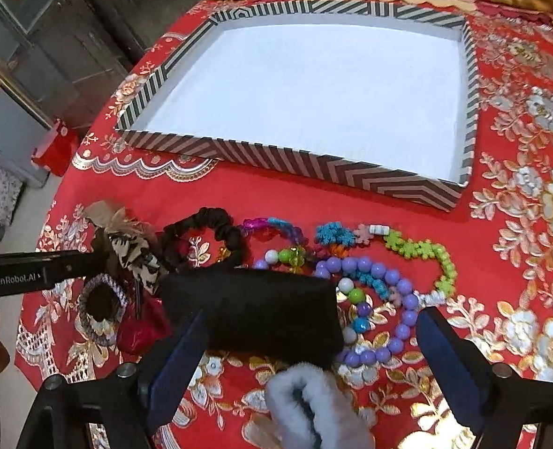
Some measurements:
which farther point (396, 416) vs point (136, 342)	point (136, 342)
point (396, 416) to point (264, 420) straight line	0.08 metres
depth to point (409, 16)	0.23 metres
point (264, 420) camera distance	0.15 metres
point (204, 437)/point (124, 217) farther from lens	point (124, 217)
